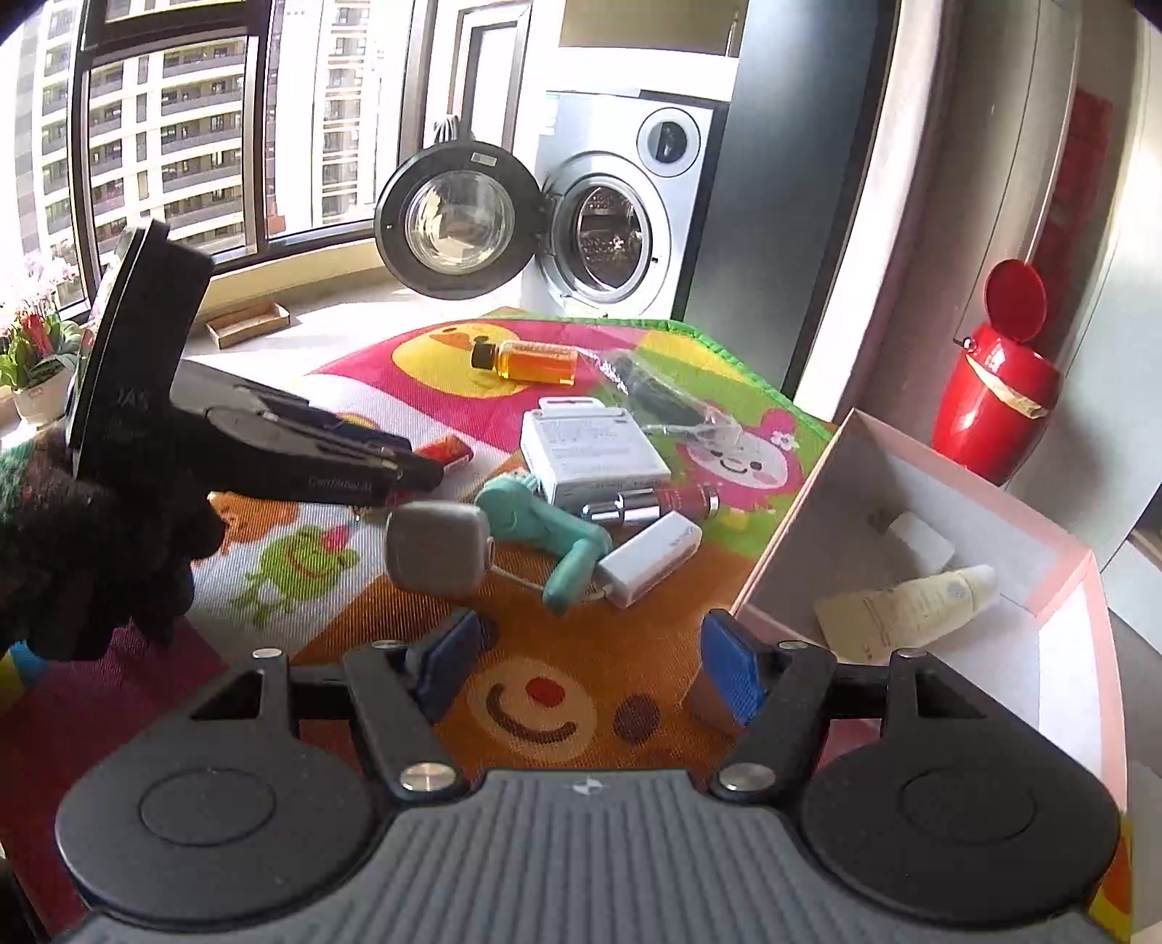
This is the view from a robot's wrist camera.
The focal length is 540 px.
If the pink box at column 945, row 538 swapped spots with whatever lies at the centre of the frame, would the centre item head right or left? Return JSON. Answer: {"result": "right"}
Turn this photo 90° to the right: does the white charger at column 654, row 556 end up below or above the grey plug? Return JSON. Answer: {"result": "below"}
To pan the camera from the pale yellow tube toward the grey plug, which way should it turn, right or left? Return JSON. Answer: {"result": "left"}
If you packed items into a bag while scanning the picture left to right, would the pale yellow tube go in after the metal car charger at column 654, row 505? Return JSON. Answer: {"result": "yes"}
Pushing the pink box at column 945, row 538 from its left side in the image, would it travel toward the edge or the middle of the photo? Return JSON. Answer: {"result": "the edge"}
